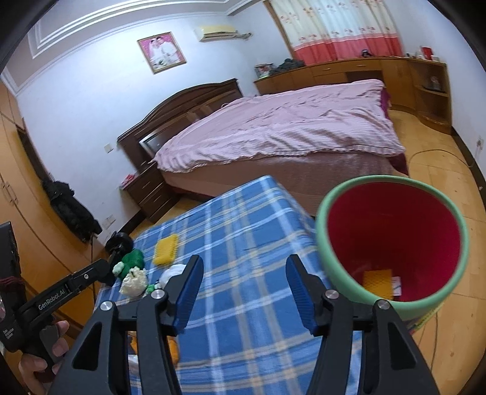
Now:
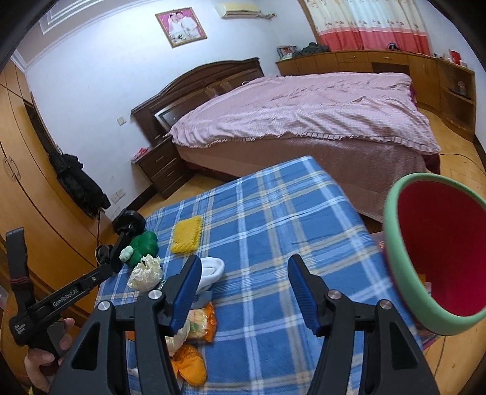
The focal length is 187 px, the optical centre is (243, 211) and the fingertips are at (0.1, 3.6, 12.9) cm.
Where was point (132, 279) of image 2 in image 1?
[123, 286]
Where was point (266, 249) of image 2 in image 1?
[224, 256]
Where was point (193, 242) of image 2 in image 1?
[170, 255]
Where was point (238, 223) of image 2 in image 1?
[205, 238]
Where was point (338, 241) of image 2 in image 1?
[280, 245]
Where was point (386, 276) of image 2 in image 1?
[320, 271]
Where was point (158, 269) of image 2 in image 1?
[144, 278]
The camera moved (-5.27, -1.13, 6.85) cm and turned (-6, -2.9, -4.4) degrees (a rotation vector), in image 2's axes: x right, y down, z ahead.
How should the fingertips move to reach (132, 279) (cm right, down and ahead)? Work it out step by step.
Same point in image 1: (123, 286)
Lens distortion: too large to triangulate
Depth by eye ≈ 24.8 cm
Right of the camera ≈ -18.0 cm
Down from the camera ≈ 11.0 cm
Offset = (right, down, depth) - fingertips = (-18.0, 11.0, 24.8) - (0.1, 3.6, 12.9) = (-18.1, 7.4, 11.9) cm
Is that point where the fingertips would close? no
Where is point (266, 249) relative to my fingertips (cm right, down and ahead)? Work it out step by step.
Same point in image 1: (224, 256)
Lens distortion: small
Without the rotation = (224, 256) rotated by (6, 2.9, 4.4) degrees = (231, 234)
Shift in x = 231 - 266 = -35 px
Pixels from centre = 231 - 243 = -12 px
Depth = (focal length · move right - pixels from centre · move ahead) / shift = (187 · (-5.27) - (-12) · 6.85) / (-35) = (-985.49 - (-82.2)) / (-35) = -903.29 / (-35) = 25.8 cm
Right of the camera ≈ 3.2 cm
Down from the camera ≈ 5.4 cm
Offset = (right, down, depth) - fingertips = (3.2, 5.4, 25.8) - (0.1, 3.6, 12.9) = (3.1, 1.8, 12.9) cm
Is that point where the fingertips would close? no
